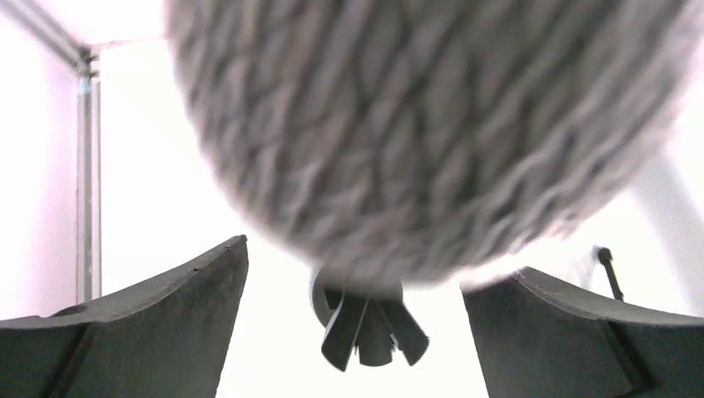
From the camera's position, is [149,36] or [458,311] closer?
[458,311]

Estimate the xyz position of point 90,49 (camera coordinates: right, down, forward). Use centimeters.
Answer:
(-40.6, -23.2, 54.5)

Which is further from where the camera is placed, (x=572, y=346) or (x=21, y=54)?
(x=21, y=54)

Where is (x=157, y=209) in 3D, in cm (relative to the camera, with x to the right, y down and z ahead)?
(-25.9, 1.3, 46.6)

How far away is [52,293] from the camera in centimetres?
43.9

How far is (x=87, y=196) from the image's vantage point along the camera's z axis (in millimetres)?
477

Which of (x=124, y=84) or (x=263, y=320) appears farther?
(x=124, y=84)

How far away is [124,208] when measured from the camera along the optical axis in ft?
1.527

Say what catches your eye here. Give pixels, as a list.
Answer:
- dark grey pronged clip (365, 323)

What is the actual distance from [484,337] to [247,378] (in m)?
0.377

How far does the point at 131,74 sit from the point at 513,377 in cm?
61.2

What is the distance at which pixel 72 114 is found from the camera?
0.531 meters

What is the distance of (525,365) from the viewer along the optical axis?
88 millimetres

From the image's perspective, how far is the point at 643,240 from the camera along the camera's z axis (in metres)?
0.470

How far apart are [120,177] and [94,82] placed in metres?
0.173

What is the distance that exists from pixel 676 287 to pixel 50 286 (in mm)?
789

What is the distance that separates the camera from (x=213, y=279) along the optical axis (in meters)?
0.114

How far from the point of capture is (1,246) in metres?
0.386
